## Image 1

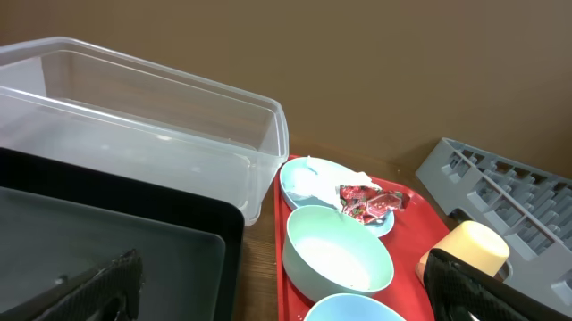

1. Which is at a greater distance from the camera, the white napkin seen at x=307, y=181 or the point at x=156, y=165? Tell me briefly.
My answer is the white napkin seen at x=307, y=181.
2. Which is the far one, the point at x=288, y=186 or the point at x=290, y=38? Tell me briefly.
My answer is the point at x=290, y=38.
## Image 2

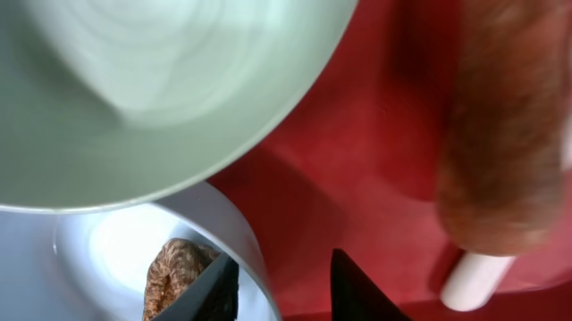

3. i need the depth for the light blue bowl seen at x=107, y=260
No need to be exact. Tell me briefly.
Looks like 0.12 m.
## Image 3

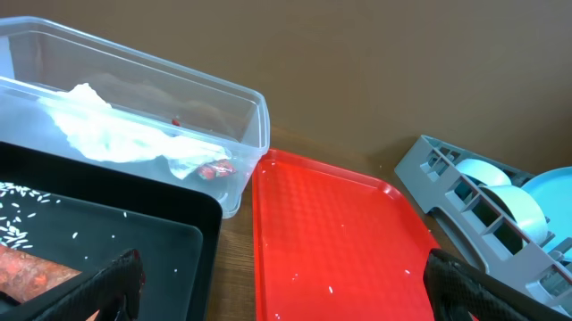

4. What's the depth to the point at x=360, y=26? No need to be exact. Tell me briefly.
0.52 m.
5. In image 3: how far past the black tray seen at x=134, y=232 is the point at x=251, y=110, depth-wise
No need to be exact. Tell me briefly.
0.16 m.
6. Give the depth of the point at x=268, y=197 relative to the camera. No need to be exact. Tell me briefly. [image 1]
0.41 m, roughly.
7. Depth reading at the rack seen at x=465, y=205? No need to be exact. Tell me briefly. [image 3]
0.49 m.
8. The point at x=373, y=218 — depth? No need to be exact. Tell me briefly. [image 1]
I'd say 0.42 m.
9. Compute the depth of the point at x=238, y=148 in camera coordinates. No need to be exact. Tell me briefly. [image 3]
It's 0.29 m away.
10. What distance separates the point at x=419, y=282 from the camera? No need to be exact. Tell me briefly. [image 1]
The depth is 0.36 m.
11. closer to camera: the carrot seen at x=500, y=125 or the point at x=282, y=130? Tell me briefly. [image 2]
The carrot seen at x=500, y=125.
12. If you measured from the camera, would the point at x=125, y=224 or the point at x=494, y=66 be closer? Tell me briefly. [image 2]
Looks like the point at x=494, y=66.
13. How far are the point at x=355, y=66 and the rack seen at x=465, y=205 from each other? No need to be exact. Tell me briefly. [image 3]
Looks like 0.32 m.
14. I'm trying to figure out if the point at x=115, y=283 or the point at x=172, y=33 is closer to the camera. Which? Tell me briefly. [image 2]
The point at x=172, y=33, it seems.
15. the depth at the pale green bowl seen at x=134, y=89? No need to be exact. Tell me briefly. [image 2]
0.10 m from the camera.
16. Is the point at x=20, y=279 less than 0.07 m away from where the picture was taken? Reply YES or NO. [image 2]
NO
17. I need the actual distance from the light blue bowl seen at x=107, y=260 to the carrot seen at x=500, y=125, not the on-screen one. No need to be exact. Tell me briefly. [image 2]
About 0.16 m.
